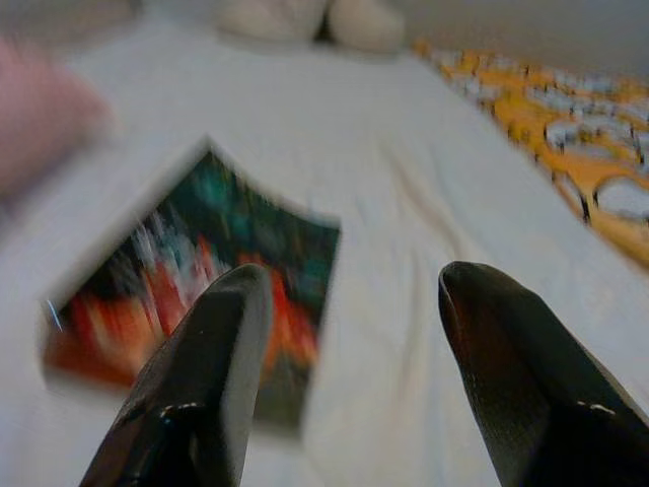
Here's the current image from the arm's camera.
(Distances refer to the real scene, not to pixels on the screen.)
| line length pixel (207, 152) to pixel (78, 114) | 135 mm |
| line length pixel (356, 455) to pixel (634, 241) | 364 mm |
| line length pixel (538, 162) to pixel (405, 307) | 358 mm |
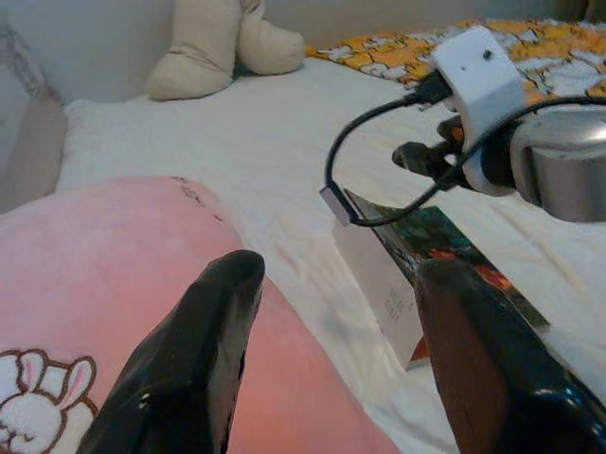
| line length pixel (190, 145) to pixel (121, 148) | 151 mm |
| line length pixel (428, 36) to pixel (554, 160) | 1237 mm |
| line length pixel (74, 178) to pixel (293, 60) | 673 mm |
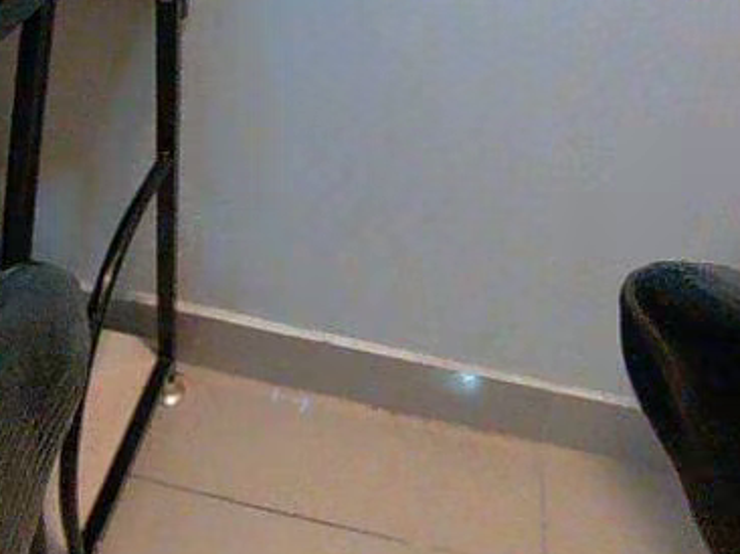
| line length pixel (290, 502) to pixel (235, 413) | 149 mm |
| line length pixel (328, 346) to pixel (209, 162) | 283 mm |
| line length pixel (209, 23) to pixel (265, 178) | 178 mm |
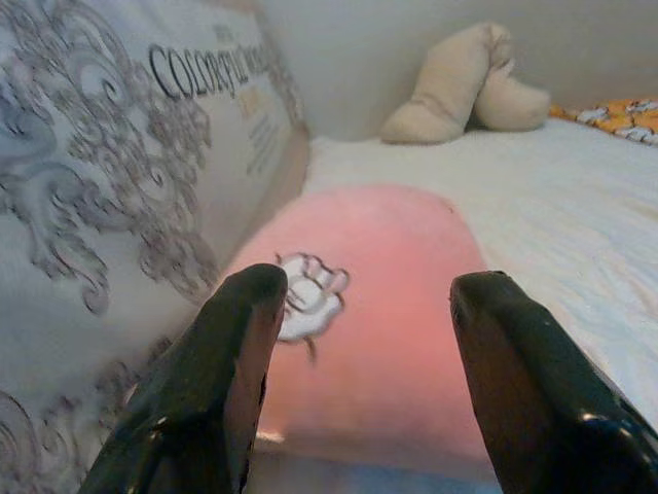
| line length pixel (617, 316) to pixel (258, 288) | 475 mm |
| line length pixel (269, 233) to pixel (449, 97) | 955 mm |
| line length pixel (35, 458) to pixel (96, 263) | 117 mm |
